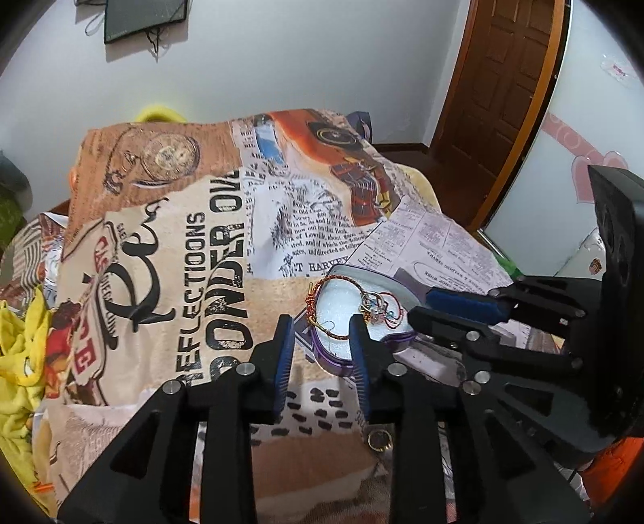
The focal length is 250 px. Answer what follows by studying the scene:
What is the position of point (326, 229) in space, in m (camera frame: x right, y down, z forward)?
(0.005, -0.040, 0.307)

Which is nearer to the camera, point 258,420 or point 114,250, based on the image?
point 258,420

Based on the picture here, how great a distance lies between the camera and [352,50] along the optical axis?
107.9 cm

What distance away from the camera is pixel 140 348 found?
0.159 meters

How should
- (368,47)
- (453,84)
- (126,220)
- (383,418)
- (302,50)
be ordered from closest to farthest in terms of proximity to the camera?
(383,418) < (126,220) < (302,50) < (368,47) < (453,84)

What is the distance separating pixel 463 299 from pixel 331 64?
1.521 metres

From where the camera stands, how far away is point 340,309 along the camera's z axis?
0.712 ft

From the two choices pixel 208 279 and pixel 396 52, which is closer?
pixel 208 279

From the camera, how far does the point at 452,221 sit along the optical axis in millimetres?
393

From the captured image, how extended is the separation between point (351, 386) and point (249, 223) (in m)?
0.205

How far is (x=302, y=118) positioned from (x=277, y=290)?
1.884 ft

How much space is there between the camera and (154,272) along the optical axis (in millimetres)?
207

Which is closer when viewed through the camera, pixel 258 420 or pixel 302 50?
pixel 258 420

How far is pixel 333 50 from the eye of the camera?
3.415 ft

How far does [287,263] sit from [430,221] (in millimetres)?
234

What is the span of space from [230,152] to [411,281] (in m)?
0.438

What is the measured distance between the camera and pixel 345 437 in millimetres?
152

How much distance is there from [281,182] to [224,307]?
0.200 m

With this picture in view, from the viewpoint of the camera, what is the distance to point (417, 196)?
43.8cm

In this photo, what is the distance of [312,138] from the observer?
58.3cm

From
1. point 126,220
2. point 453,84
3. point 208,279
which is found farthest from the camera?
point 453,84

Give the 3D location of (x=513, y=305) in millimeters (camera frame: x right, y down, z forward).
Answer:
(116, 27, 116)

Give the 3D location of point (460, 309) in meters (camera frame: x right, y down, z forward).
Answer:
(0.087, 0.030, 0.137)
